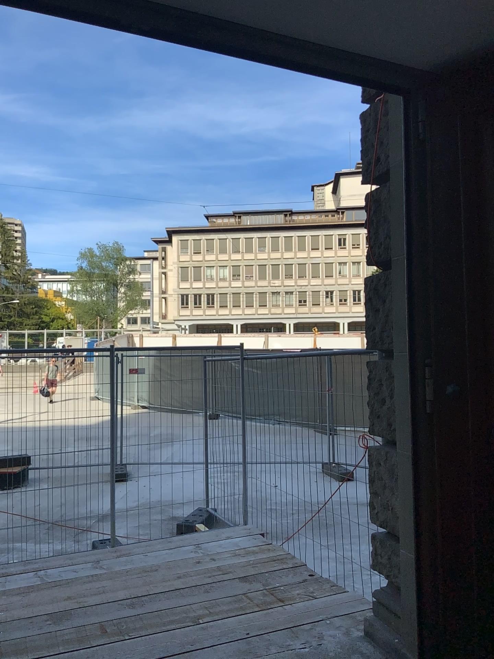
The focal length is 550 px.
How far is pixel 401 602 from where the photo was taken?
250 cm

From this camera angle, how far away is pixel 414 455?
240 centimetres

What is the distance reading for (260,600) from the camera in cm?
368

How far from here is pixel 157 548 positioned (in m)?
4.83

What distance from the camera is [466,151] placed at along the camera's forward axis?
2.26 meters

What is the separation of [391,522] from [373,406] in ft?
2.12

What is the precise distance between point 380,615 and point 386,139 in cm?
264

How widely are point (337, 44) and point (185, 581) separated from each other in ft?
11.7

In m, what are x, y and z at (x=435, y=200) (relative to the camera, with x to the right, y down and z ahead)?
(0.82, -0.53, 2.37)

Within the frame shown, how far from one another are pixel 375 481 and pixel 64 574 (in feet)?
8.32

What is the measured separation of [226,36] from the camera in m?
2.11

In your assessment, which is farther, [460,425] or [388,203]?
[388,203]

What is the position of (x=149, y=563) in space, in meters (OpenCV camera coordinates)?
(-0.77, 1.91, 4.35)

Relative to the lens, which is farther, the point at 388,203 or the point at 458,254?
the point at 388,203

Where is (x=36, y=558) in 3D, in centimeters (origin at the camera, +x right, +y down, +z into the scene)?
(-173, 195, 453)

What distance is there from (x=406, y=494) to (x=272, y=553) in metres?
2.40

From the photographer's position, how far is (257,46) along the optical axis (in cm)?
222

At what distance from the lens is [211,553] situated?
4.58 meters

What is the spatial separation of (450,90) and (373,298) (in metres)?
1.23

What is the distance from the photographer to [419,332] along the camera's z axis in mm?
2416
